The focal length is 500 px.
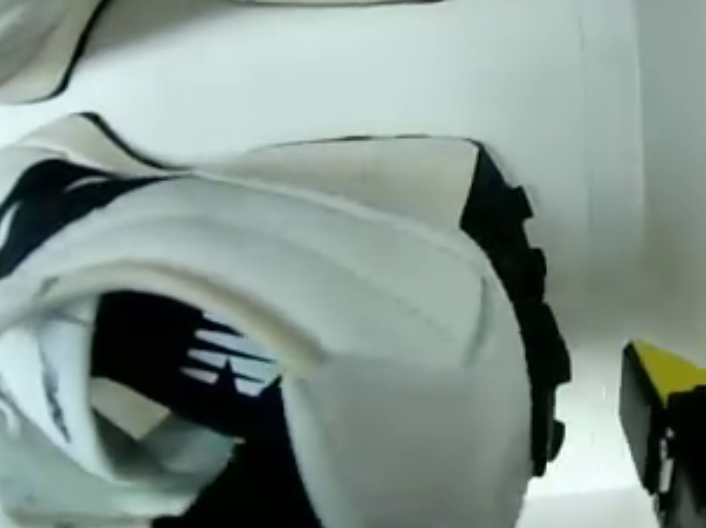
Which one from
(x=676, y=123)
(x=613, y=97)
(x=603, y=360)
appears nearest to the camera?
(x=676, y=123)

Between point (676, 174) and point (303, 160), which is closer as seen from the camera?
point (676, 174)

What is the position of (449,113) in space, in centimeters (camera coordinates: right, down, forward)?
(2.6, -4.2, 13.1)

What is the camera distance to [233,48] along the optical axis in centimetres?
14.6

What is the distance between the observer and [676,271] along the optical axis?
10.8 cm

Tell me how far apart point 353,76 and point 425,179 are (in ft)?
0.123

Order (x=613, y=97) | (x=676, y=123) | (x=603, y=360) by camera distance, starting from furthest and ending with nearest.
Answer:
(x=603, y=360) → (x=613, y=97) → (x=676, y=123)

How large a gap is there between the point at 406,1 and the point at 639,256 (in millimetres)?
101

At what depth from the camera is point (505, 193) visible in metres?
0.131

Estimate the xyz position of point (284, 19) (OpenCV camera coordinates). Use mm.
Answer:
(-25, -71, 137)

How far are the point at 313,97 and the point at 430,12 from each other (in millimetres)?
43

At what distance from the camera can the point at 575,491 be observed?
16.5cm

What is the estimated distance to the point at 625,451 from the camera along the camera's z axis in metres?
0.155

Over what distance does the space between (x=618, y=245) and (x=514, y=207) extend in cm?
3.3

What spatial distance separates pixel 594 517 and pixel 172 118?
0.694 ft

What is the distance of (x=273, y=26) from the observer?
0.456ft

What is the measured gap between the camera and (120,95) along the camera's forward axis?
166mm

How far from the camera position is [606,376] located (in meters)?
0.145

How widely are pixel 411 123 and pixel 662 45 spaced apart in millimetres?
72

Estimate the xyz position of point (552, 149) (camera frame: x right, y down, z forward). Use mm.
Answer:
(54, -31, 125)

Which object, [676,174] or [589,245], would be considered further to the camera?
[589,245]

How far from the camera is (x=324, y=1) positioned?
0.128 meters

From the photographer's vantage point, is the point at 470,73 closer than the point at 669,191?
No
